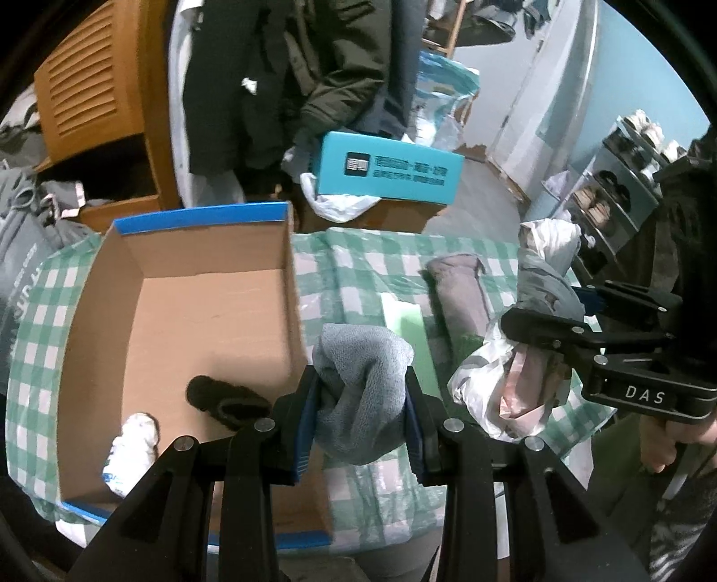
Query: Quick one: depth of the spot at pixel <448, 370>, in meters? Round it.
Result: 0.33 meters
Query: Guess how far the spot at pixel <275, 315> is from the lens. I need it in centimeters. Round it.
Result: 32 centimeters
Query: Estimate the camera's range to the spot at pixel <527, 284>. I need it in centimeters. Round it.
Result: 15 centimeters
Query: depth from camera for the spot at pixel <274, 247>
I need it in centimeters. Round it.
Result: 32 centimeters
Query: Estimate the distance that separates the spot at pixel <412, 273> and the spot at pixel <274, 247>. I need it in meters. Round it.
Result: 0.20 meters
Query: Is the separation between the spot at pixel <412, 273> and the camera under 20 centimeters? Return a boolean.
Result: False
